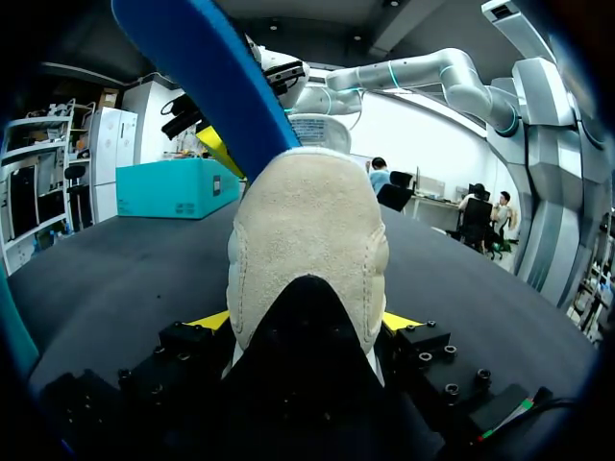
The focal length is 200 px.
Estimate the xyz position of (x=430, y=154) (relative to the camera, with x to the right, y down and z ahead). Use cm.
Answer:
(230.0, -149.5, 301.1)

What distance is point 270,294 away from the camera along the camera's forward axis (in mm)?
78

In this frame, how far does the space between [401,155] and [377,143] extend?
484 mm

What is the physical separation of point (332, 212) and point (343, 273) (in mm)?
25

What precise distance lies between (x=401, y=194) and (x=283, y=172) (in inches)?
84.75

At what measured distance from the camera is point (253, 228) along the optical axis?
0.082m

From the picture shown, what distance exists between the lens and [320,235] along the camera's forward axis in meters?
0.081

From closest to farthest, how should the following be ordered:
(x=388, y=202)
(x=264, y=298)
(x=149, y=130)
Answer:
1. (x=264, y=298)
2. (x=388, y=202)
3. (x=149, y=130)

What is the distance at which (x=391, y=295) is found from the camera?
20.0 centimetres

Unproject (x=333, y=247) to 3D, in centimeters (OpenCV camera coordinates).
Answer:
(1.1, 0.5, 8.1)

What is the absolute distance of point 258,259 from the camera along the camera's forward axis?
80 millimetres

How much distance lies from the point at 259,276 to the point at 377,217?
0.056m

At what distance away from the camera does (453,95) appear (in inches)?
12.42

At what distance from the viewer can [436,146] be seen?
9.689 feet

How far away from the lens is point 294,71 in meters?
0.136

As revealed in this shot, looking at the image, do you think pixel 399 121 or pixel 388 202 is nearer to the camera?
pixel 388 202

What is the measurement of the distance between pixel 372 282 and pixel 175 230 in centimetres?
38.5

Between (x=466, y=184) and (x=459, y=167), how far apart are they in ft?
1.405

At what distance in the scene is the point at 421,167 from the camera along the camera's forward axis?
10.176ft

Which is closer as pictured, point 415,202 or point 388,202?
point 388,202

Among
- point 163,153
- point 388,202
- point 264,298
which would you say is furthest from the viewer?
point 163,153

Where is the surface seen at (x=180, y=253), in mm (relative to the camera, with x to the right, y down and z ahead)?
(-179, 25, 250)

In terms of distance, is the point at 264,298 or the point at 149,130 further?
the point at 149,130
